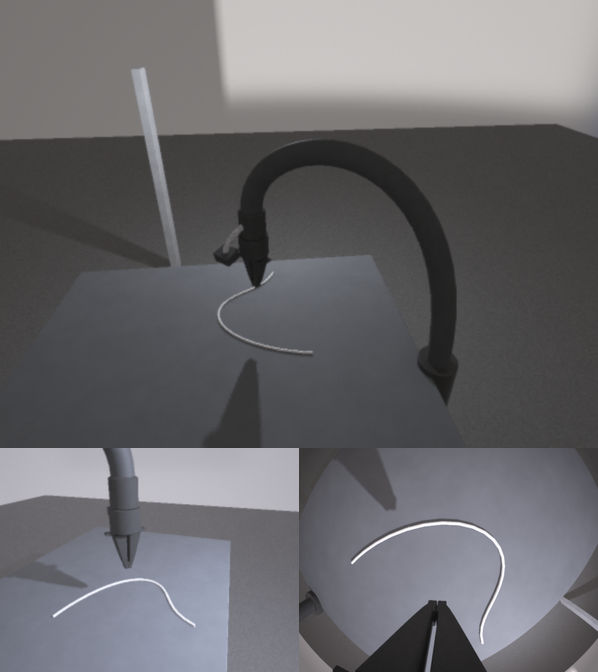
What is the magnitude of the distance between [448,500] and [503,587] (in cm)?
18.7

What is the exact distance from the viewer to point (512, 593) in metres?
0.234

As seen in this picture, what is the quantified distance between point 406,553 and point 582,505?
45.6cm

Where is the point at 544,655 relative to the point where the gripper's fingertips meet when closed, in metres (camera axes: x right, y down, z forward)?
(1.435, 1.360, 1.038)

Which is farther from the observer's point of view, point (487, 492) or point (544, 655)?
point (544, 655)

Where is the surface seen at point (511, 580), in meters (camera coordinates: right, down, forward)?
(0.122, 0.039, 0.229)

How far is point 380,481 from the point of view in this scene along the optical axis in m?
0.194

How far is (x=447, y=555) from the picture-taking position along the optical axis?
0.725 feet

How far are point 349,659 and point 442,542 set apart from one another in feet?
8.461

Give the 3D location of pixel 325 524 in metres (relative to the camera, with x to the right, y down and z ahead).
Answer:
(-0.305, -0.089, 0.208)

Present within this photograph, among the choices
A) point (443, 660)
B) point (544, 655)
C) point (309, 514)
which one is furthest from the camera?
point (544, 655)

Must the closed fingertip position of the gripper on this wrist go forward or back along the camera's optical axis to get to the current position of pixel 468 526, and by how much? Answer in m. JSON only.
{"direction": "forward", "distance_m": 0.079}

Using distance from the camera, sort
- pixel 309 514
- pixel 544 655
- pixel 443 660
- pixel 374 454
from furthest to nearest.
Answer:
pixel 544 655 → pixel 309 514 → pixel 374 454 → pixel 443 660

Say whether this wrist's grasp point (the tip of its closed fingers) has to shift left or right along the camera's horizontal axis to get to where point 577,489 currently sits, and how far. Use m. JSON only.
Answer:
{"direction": "right", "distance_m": 0.351}

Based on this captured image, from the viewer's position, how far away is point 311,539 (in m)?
0.216

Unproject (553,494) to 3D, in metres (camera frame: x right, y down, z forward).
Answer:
(0.229, -0.142, 0.191)

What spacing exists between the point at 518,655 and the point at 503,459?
6.065 feet

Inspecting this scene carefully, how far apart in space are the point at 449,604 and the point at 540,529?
23.4cm

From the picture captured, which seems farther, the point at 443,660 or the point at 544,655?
the point at 544,655

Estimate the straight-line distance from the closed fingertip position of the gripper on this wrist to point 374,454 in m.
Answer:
0.318

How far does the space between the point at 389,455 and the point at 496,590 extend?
0.345 m

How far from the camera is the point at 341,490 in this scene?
0.194 meters

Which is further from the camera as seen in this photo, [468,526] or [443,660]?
[468,526]

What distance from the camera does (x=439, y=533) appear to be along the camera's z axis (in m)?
0.214

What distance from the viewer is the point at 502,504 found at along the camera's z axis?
0.201m

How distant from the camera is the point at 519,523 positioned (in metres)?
0.207

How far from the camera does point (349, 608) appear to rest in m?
0.251
